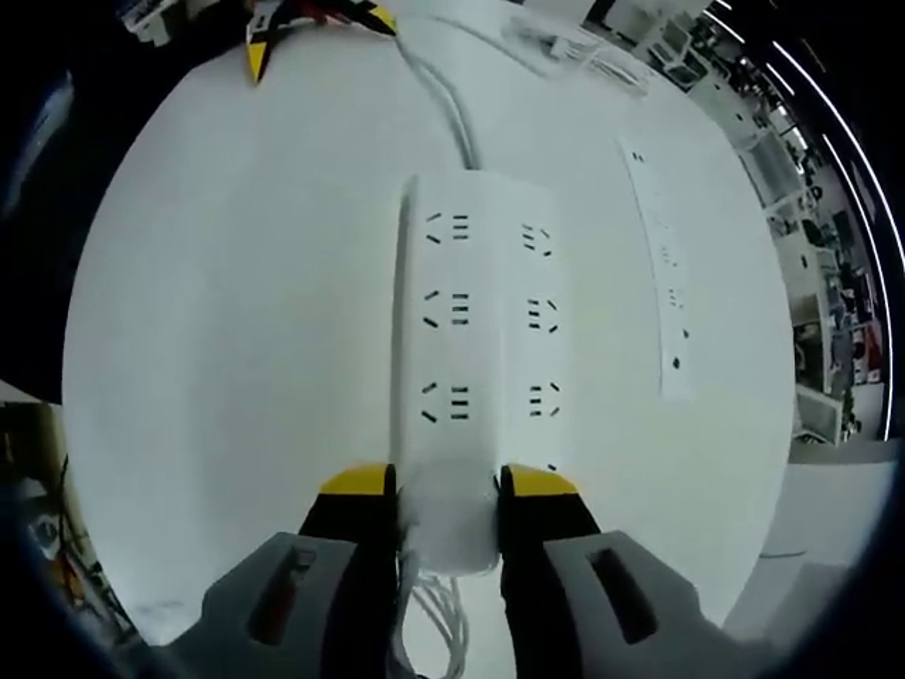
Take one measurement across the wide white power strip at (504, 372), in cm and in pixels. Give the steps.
Physical span ~ 9.2 cm
Edge pixels: (395, 372), (564, 372)
Span in pixels = 564 - 395 = 169 px
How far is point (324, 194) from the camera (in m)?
0.171
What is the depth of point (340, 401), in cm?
15.6
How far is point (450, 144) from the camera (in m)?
0.195
